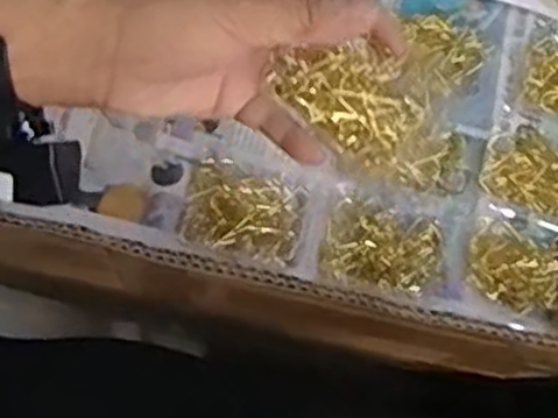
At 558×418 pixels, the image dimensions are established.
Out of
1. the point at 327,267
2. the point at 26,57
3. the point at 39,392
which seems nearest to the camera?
the point at 26,57

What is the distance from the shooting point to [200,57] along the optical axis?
348 millimetres

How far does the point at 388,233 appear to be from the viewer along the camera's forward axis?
0.50m

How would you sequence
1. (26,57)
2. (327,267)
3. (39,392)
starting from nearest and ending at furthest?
(26,57)
(327,267)
(39,392)

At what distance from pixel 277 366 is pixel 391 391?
0.10m

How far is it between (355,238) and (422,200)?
49 mm

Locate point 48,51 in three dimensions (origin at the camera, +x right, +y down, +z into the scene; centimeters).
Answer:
(-9.4, -6.4, 34.0)

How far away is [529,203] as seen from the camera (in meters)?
0.51

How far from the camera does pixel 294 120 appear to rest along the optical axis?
0.38 meters

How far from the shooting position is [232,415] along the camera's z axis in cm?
67.9

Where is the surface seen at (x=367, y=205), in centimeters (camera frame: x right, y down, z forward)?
(5.2, -0.2, 50.1)

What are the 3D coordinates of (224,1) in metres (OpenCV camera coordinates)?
(-0.022, -0.084, 0.342)

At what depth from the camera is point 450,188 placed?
512 millimetres

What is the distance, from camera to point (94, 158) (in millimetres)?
495

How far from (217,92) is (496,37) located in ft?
0.80

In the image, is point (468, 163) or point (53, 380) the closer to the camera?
point (468, 163)

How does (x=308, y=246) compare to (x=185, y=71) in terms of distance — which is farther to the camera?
(x=308, y=246)

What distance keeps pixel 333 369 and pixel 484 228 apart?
22.2 cm

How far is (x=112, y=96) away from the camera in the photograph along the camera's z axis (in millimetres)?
359

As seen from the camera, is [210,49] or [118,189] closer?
[210,49]

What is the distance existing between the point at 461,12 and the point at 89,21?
296 mm

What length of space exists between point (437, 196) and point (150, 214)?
171 mm

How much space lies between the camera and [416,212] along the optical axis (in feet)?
1.67
